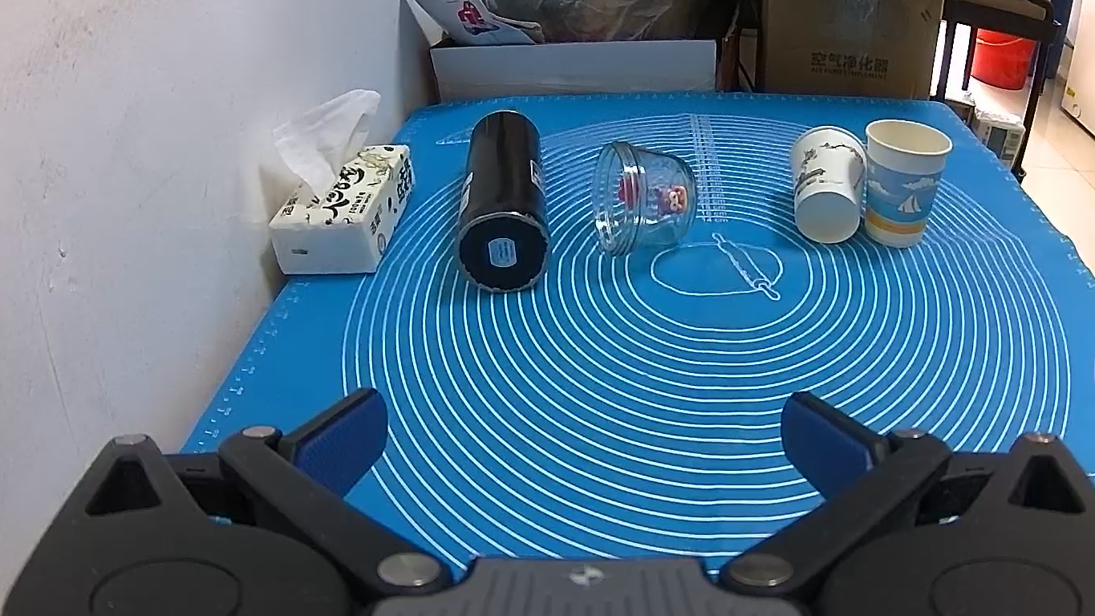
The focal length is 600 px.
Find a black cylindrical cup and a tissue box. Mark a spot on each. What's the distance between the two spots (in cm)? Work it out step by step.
Black cylindrical cup: at (503, 245), depth ≈ 41.0 cm
Tissue box: at (338, 233), depth ≈ 43.5 cm
Difference in the image plane ≈ 13.5 cm
Depth difference = 43.5 - 41.0 = 2.5 cm
Distance = sqrt(difference in the image plane^2 + depth difference^2) = sqrt(13.5^2 + 2.5^2) = 13.7 cm
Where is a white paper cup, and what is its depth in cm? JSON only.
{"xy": [828, 157], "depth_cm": 44.4}
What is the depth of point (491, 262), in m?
0.42
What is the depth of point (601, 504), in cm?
28.7
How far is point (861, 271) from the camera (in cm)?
42.0
